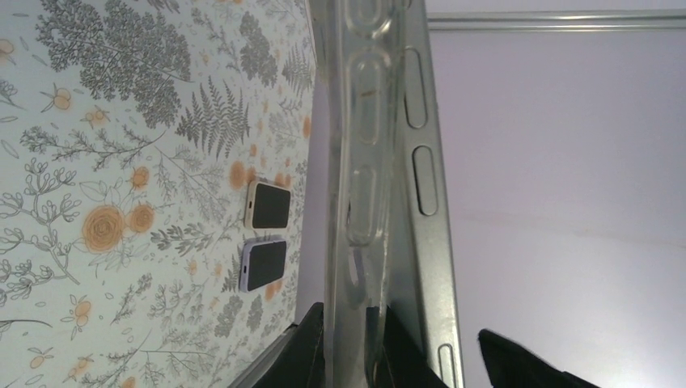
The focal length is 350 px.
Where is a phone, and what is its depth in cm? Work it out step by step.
Pixel: (263, 264)
Opposite edges: (260, 286), (265, 241)
Size in pixels = sqrt((265 - 260)^2 + (286 - 241)^2) = 45 px
True size: about 7.3 cm
Depth = focal length * true size / size in pixels = 350 * 7.3 / 45 = 56.8 cm
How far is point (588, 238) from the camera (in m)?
0.710
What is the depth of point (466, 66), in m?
0.758
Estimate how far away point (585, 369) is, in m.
0.715
